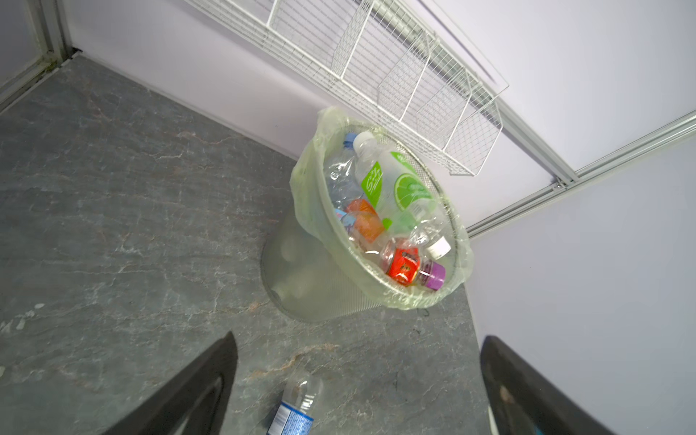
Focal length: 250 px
Moving straight along its axis, the tool tip reaches the level of the purple cap at pixel (433, 270) after 0.18 metres.
From the hand's current position, the purple cap at pixel (433, 270) is to the right.
